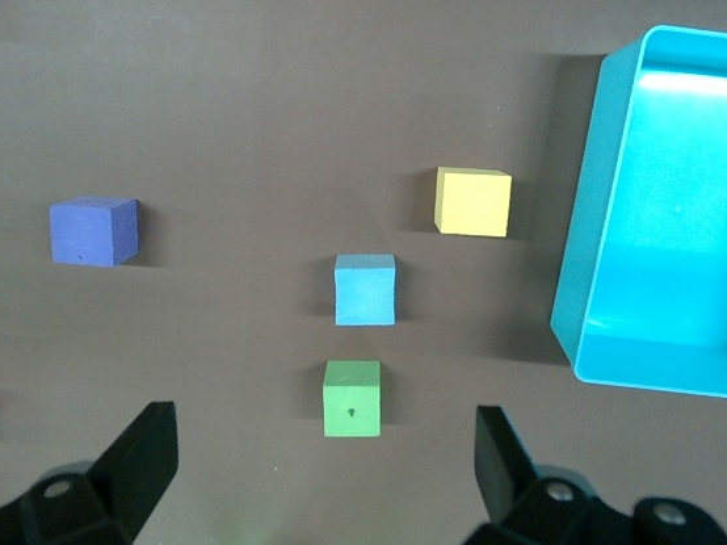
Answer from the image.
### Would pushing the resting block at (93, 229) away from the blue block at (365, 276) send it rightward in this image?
no

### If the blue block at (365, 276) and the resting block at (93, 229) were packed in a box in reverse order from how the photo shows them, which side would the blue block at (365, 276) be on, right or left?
left

